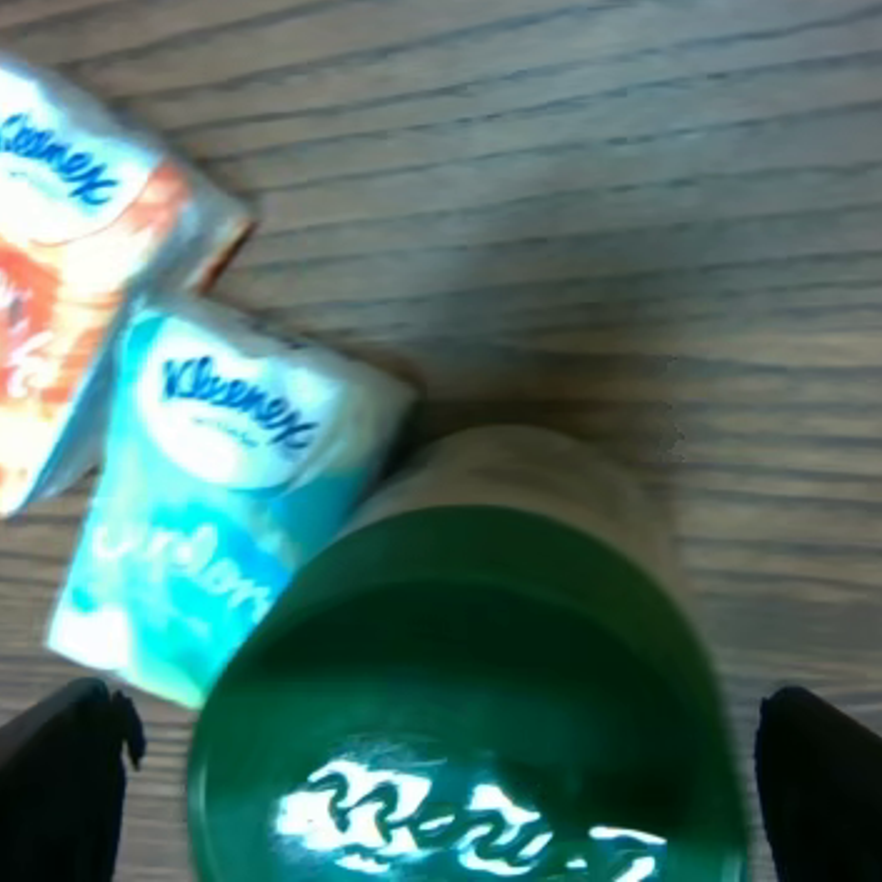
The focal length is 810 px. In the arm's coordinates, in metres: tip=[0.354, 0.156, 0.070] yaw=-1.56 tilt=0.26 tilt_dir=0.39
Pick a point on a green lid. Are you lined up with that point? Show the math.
Green lid: pixel (458, 730)
Spot straight below the gripper: (458, 726)
Error right in the image ~ 0.001 m
Error up in the image ~ 0.005 m
Image right, in the arm's axes = (cos(yaw), sin(yaw)) = (cos(-1.56), sin(-1.56)) = (0.011, -1.000)
Image up, in the arm's axes = (-sin(yaw), cos(yaw)) = (1.000, 0.011)
Move = error right * image right + error up * image up = 0.001 * (0.011, -1.000) + 0.005 * (1.000, 0.011) = (0.005, -0.001) m
Target = tip + move = (0.354, 0.156) + (0.005, -0.001) = (0.359, 0.155) m
Length of the move = sqrt(0.005**2 + (-0.001)**2) = 0.005 m
Lined up (within 0.02 m)? 0.005 < 0.02, so yes
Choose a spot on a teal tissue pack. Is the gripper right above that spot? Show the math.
Teal tissue pack: pixel (253, 428)
Spot straight below the gripper: (458, 726)
Error right in the image ~ -0.042 m
Error up in the image ~ 0.025 m
Image right, in the arm's axes = (cos(yaw), sin(yaw)) = (cos(-1.56), sin(-1.56)) = (0.011, -1.000)
Image up, in the arm's axes = (-sin(yaw), cos(yaw)) = (1.000, 0.011)
Move = error right * image right + error up * image up = -0.042 * (0.011, -1.000) + 0.025 * (1.000, 0.011) = (0.025, 0.042) m
Target = tip + move = (0.354, 0.156) + (0.025, 0.042) = (0.379, 0.198) m
Length of the move = sqrt(0.025**2 + 0.042**2) = 0.049 m
Lined up (within 0.02 m)? 0.049 >= 0.02, so no
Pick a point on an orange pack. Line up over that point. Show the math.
Orange pack: pixel (63, 221)
Spot straight below the gripper: (458, 726)
Error right in the image ~ -0.074 m
Error up in the image ~ 0.061 m
Image right, in the arm's axes = (cos(yaw), sin(yaw)) = (cos(-1.56), sin(-1.56)) = (0.011, -1.000)
Image up, in the arm's axes = (-sin(yaw), cos(yaw)) = (1.000, 0.011)
Move = error right * image right + error up * image up = -0.074 * (0.011, -1.000) + 0.061 * (1.000, 0.011) = (0.060, 0.075) m
Target = tip + move = (0.354, 0.156) + (0.060, 0.075) = (0.414, 0.231) m
Length of the move = sqrt(0.060**2 + 0.075**2) = 0.096 m
Lined up to begin with (within 0.02 m)? 0.096 >= 0.02, so no
